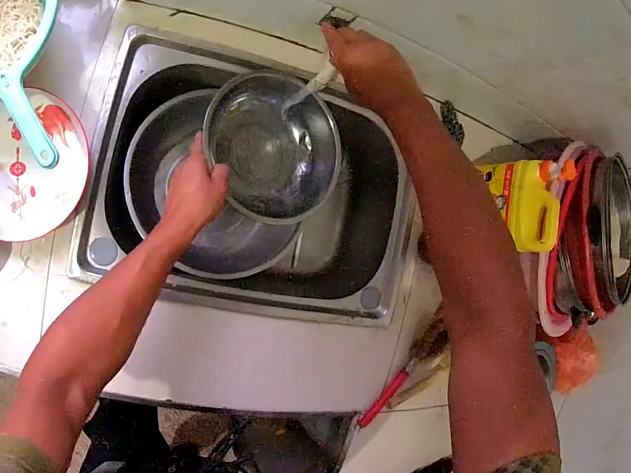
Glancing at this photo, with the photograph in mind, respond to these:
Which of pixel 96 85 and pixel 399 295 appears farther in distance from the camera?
pixel 399 295

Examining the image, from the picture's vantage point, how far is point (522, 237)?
0.56 metres

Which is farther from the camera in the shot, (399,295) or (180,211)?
(399,295)

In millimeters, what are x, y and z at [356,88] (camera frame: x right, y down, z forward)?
(51, -164, 415)

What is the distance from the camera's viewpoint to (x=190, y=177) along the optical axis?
44.4 centimetres

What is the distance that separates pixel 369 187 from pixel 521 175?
1.092 feet

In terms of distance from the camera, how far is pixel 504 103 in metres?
0.63

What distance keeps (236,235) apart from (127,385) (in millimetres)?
311

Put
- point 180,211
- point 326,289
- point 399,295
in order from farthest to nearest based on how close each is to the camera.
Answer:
point 326,289
point 399,295
point 180,211

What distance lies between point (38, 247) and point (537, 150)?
3.468 ft

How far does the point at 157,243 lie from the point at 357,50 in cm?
30.8

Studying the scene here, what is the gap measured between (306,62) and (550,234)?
1.552ft

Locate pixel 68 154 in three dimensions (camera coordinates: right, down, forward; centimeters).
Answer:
(-32.2, -10.6, 42.9)

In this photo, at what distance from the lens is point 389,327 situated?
26.85 inches

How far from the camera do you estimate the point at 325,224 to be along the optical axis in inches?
30.75

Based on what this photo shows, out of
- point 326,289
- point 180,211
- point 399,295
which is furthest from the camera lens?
point 326,289

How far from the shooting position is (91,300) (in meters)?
0.33

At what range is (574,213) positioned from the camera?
560 mm

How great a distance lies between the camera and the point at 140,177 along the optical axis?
568 millimetres

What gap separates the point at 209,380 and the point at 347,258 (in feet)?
1.27

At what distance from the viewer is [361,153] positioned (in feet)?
2.60

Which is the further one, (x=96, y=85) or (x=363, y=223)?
(x=363, y=223)

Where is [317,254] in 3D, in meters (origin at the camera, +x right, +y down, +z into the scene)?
(0.005, 0.036, 0.787)
